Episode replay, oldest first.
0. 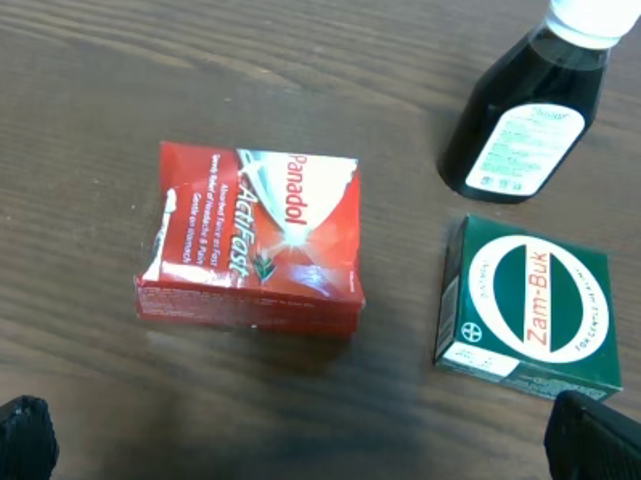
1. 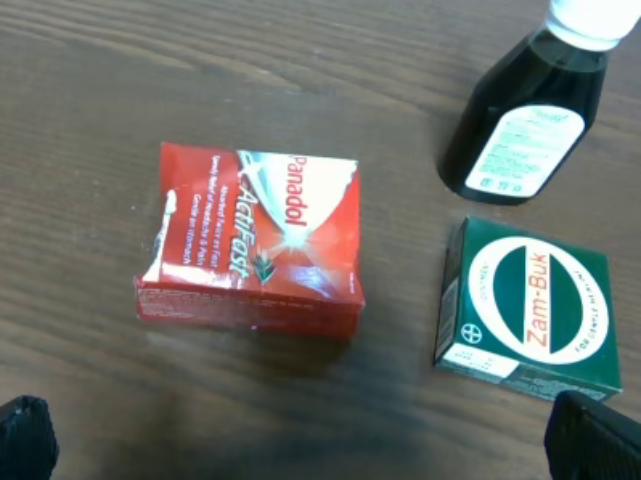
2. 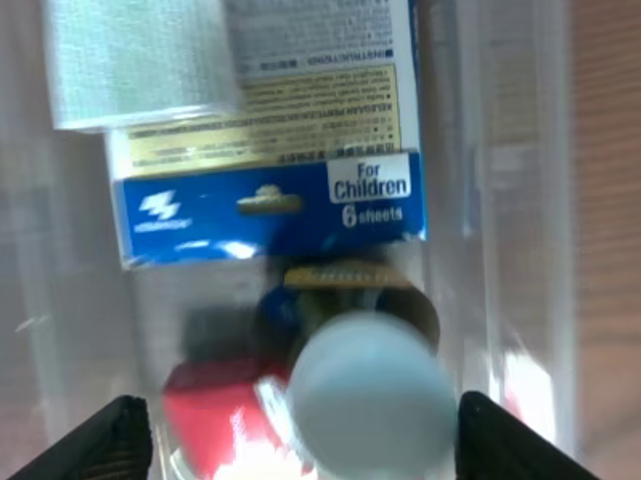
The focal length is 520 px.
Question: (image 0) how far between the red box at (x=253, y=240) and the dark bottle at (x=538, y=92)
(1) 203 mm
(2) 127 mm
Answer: (2)

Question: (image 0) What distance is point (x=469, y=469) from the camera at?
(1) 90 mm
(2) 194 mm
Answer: (2)

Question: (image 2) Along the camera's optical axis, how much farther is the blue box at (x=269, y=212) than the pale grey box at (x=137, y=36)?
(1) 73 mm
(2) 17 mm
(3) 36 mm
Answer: (3)

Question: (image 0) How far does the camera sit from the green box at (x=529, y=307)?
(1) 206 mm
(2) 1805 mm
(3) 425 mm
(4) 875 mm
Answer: (1)

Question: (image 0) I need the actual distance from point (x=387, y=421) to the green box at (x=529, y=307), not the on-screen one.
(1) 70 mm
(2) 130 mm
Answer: (1)

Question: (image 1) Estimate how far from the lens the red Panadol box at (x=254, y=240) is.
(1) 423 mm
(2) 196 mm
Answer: (2)

